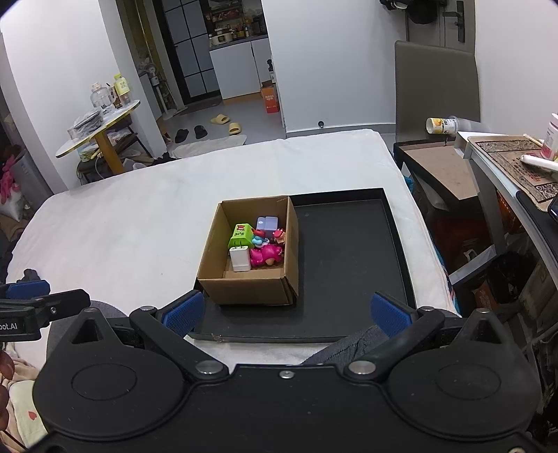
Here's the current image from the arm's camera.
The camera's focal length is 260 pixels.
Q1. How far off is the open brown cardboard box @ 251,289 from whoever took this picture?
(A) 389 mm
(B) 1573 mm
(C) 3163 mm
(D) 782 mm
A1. A

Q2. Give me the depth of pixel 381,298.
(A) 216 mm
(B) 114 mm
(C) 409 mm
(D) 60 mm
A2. B

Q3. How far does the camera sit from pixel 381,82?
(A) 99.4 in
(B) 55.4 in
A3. B

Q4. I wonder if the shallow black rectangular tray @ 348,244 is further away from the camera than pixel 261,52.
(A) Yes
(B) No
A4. B

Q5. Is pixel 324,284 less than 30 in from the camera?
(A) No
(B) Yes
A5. B

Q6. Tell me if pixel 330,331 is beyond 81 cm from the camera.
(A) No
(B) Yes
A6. A

